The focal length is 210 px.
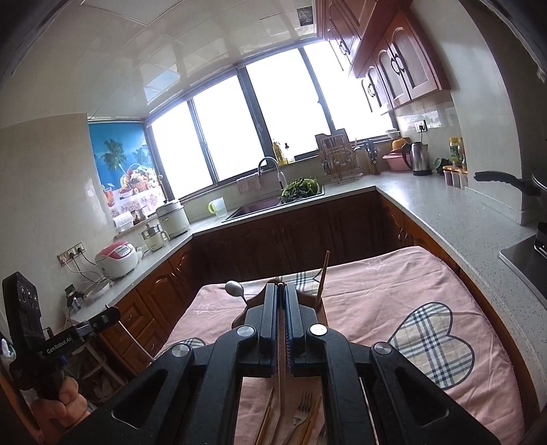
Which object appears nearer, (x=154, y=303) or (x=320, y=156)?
(x=154, y=303)

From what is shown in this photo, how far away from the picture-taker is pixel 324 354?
0.064 metres

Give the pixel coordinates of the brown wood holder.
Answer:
(255, 303)

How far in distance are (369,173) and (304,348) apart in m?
1.758

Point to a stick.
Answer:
[323,277]

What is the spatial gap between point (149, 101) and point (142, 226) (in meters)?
1.411

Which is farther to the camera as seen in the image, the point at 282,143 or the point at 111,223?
the point at 282,143

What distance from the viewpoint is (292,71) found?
163.2 centimetres

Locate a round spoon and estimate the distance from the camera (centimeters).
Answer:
[233, 288], 37.0 centimeters

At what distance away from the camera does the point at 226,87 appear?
5.878 feet

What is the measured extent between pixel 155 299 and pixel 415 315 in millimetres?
1331

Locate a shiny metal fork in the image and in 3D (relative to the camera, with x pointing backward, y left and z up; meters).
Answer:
(303, 409), at (-0.256, -0.041, -0.287)

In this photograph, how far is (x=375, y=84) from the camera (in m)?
1.114

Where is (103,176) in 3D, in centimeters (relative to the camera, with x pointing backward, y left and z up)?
(-141.3, 163.7, 54.7)

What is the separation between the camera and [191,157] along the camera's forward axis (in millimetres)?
2148

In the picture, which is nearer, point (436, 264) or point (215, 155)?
point (436, 264)

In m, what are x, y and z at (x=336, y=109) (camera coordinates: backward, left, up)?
(-1.713, -0.565, 1.200)

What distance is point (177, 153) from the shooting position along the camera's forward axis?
2.158 m

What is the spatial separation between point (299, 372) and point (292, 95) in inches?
86.35

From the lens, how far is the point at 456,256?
0.383m

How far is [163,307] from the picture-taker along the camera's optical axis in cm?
116.0
